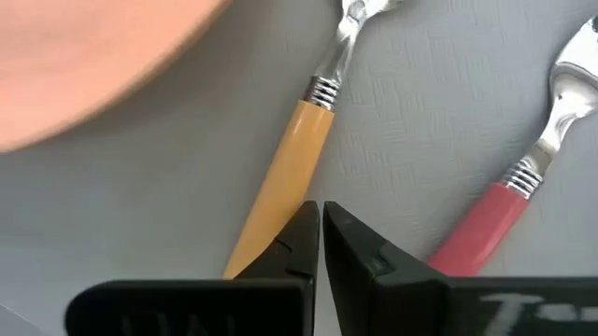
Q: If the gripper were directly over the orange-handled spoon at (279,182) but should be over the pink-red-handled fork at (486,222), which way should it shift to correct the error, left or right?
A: Right.
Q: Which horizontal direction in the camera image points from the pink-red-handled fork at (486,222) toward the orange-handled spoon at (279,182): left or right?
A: Left.
